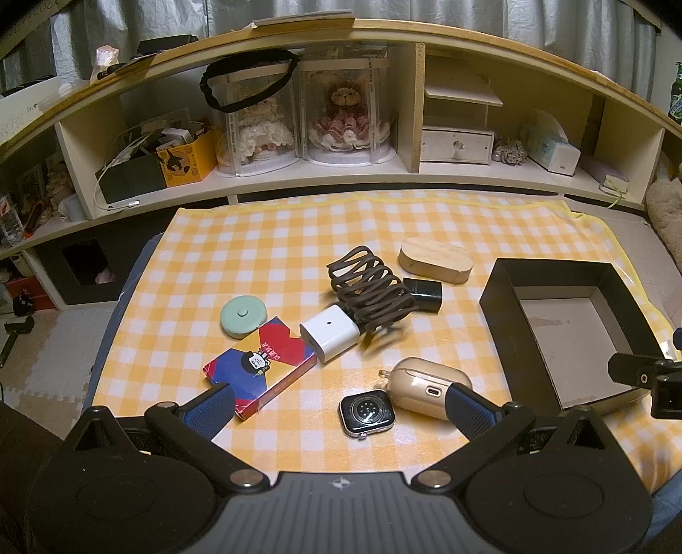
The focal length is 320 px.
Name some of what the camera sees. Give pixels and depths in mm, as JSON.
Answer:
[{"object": "cluttered shelf", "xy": [341, 179], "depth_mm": 545}, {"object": "yellow checked cloth", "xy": [264, 239], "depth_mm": 416}, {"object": "smartwatch", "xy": [367, 412], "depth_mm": 264}]

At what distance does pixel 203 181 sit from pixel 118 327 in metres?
0.402

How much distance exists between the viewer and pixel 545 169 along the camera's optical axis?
60.1 centimetres

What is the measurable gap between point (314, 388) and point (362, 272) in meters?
0.125

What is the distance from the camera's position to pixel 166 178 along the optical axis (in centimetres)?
56.4

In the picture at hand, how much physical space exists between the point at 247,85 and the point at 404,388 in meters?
0.558

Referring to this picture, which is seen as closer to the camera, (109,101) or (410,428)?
(410,428)

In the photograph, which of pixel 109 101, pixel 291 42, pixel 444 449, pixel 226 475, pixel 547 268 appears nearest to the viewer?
pixel 226 475

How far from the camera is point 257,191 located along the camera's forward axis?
55.3 cm

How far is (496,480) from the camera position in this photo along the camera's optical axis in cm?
5.5

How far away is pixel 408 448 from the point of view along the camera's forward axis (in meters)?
0.252

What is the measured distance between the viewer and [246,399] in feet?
0.846

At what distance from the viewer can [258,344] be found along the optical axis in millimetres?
293

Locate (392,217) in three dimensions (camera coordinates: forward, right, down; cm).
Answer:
(43.8, 7.5, -13.3)

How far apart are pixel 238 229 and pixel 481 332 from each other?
0.347 metres

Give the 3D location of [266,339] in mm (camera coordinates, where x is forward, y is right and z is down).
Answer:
(298, -70, 27)

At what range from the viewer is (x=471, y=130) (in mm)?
532
